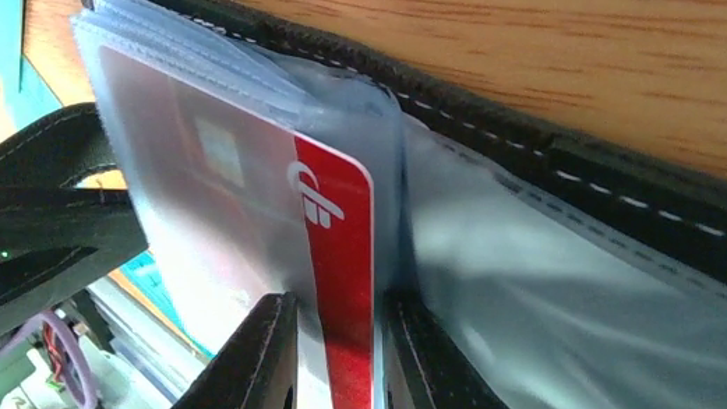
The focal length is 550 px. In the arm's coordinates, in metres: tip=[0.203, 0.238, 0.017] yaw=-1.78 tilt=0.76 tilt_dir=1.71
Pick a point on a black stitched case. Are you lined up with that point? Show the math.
Black stitched case: at (720, 228)
Going straight down, the gripper lands at: (340, 321)
Gap right in the image ≈ 0.038 m
Gap up in the image ≈ 0.050 m
Image right, in the arm's axes = (cos(yaw), sin(yaw)) = (cos(-1.78), sin(-1.78)) = (-0.208, -0.978)
Image up, in the arm's axes = (-sin(yaw), cos(yaw)) = (0.978, -0.208)
Move = gap right × image right + gap up × image up = 0.038 × (-0.208, -0.978) + 0.050 × (0.978, -0.208) = (0.041, -0.048) m
New position = tip + move = (0.203, 0.238) + (0.041, -0.048) = (0.244, 0.190) m
Distance to move = √(0.041² + (-0.048)²) = 0.063 m
Lined up (within 0.02 m)? 0.063 ≥ 0.02, so no
